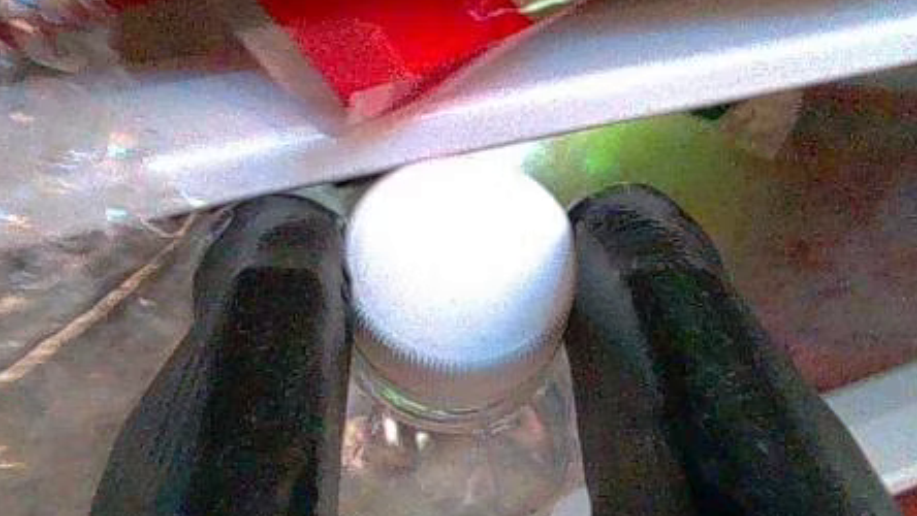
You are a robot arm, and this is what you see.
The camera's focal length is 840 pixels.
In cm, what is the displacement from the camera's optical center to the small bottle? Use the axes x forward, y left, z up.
(12.6, -0.8, -4.7)
